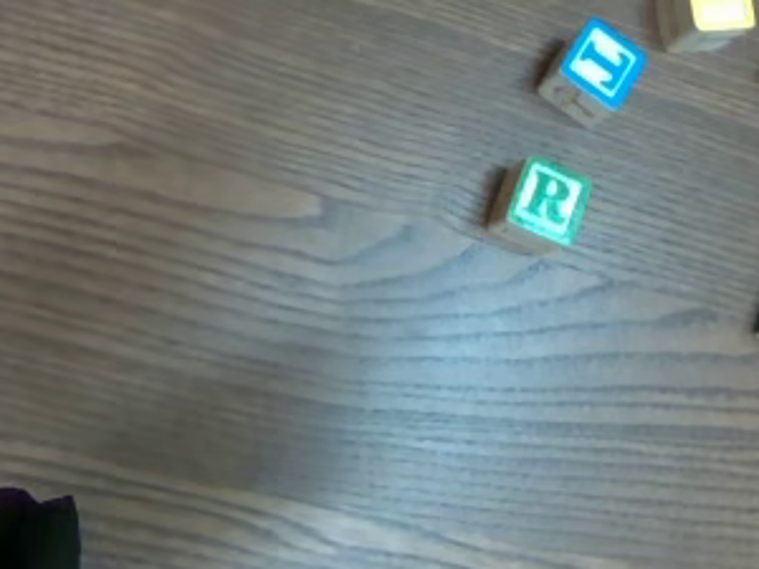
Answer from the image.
Suppose the yellow cube located at (702, 3) and a cup placed at the exact middle of the image trade positions. Which way does the cup travel, left or right?
right
If the arm must grab whichever item is horizontally nearer the left edge of the image, which does it take, the yellow cube located at (702, 3) or the blue-lettered cube located at (588, 82)?
the blue-lettered cube
